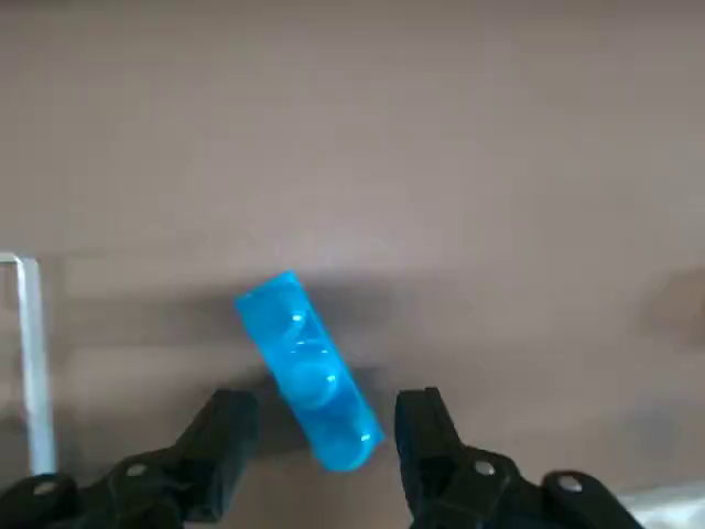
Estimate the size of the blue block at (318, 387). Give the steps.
Real size: about 9.3 cm
Edges: (261, 285), (362, 466)
Size in the image = sqrt((362 - 261)^2 + (466 - 285)^2) = 207 px
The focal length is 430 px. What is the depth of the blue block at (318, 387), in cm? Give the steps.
Depth = focal length * real size / size in the image = 430 * 9.3 / 207 = 19.3 cm
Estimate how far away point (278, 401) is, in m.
0.239
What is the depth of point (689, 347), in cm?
26.4
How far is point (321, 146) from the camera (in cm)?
24.7
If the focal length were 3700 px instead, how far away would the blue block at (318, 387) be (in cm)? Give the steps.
Depth = focal length * real size / size in the image = 3700 * 9.3 / 207 = 166.2 cm
